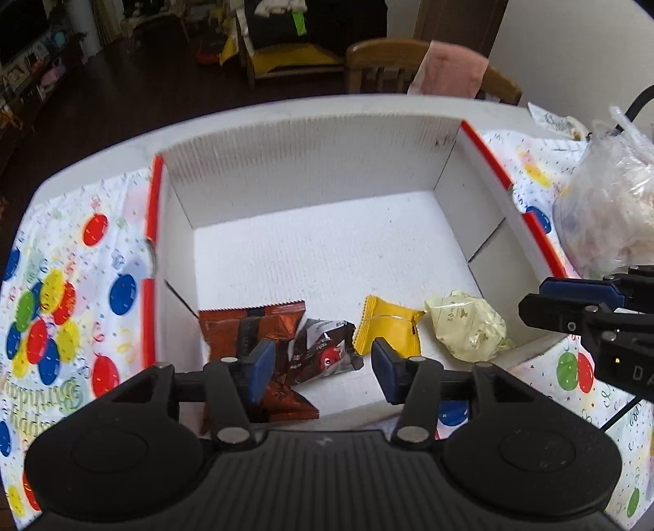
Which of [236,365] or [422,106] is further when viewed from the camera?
[422,106]

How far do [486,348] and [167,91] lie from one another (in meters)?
2.352

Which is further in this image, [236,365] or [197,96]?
[197,96]

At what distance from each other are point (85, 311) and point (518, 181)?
57.5 cm

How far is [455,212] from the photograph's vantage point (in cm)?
30.3

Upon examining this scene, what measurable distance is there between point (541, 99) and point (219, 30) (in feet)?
8.798

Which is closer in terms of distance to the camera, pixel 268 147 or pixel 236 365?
pixel 236 365

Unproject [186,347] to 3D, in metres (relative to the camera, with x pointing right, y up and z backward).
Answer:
(-0.098, -0.054, -0.199)

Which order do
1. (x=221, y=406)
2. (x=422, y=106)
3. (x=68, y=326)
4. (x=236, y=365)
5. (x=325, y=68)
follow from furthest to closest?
1. (x=325, y=68)
2. (x=422, y=106)
3. (x=68, y=326)
4. (x=236, y=365)
5. (x=221, y=406)

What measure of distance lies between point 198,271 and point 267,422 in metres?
0.161

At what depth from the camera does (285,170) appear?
0.879 ft

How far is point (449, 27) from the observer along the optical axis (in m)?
1.549

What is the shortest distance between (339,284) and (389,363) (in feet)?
0.570

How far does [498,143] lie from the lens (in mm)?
392

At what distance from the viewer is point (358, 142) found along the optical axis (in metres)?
0.259

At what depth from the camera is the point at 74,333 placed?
0.237 m

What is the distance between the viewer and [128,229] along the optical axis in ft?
0.976

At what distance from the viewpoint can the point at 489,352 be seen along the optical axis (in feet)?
0.693

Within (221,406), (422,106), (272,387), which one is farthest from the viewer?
(422,106)

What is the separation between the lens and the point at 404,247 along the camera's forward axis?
304 mm

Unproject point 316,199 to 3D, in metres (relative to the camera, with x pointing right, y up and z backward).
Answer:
(-0.007, 0.076, -0.313)

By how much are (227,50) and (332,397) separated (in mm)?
1948

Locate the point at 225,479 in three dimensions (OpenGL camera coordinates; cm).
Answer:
(-1.8, -3.9, -4.5)
